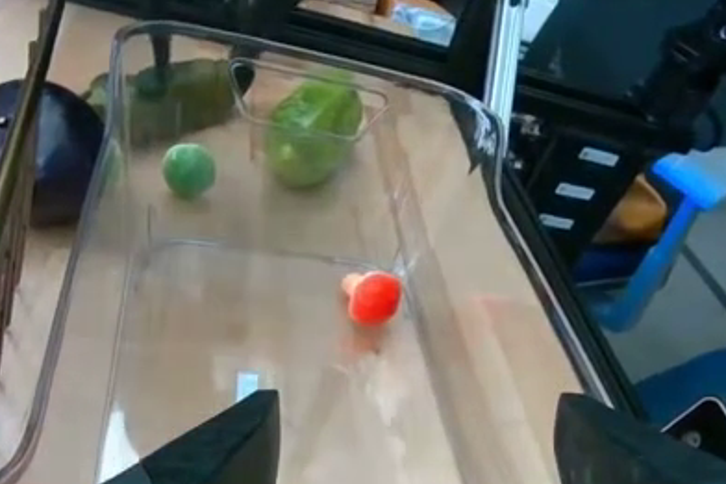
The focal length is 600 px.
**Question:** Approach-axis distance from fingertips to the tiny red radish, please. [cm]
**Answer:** 19 cm in the pointing direction.

